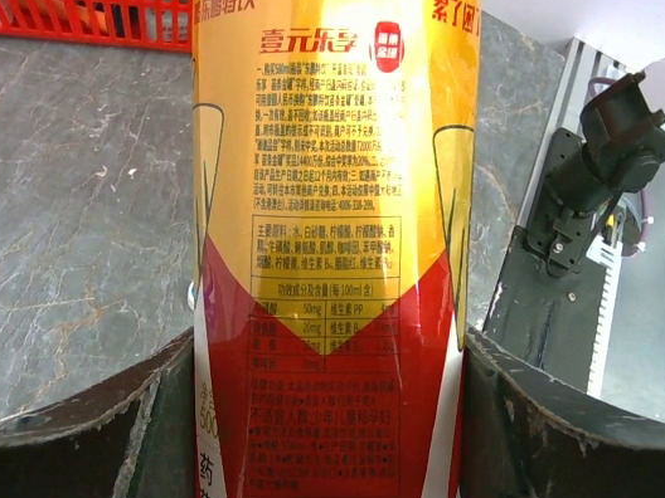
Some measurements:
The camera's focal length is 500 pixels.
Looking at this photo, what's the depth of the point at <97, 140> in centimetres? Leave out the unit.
44.8

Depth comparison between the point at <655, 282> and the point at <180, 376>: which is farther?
point at <655, 282>

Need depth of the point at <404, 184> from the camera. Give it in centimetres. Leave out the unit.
9.6

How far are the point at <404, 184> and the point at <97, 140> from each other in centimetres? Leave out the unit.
42.6

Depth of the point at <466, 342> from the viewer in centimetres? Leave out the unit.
11.5

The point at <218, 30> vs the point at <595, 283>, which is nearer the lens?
point at <218, 30>

